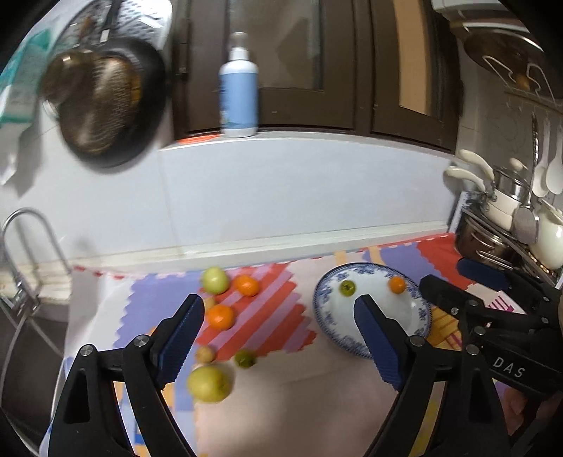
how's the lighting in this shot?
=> bright and fairly even
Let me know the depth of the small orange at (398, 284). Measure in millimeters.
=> 346
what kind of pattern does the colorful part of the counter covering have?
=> it has diagonal stripes and patches in red, pink, blue and other colors.
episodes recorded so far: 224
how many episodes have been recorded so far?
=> 224 episodes have been recorded so far.
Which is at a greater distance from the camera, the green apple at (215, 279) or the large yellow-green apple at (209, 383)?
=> green apple
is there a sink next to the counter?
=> yes, there's a metal sink on the left side.
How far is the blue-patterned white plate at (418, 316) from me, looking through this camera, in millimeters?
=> 297
